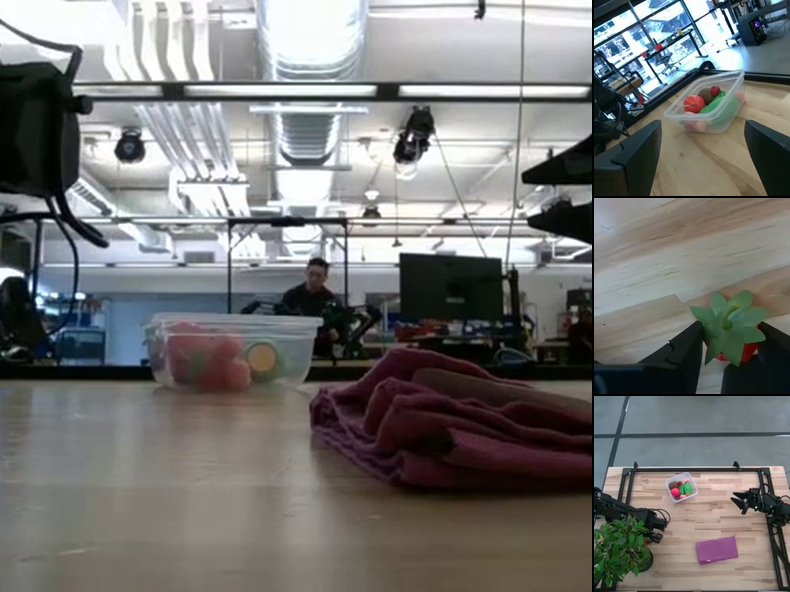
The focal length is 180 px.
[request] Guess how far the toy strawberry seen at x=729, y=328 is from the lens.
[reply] About 9 centimetres
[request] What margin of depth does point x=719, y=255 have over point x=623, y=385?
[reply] About 4 centimetres
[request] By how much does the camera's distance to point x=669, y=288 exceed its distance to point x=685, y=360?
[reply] About 3 centimetres
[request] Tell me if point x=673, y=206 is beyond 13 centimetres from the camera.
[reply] No
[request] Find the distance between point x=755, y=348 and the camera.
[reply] About 10 centimetres
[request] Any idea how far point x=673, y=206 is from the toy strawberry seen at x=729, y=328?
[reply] About 6 centimetres
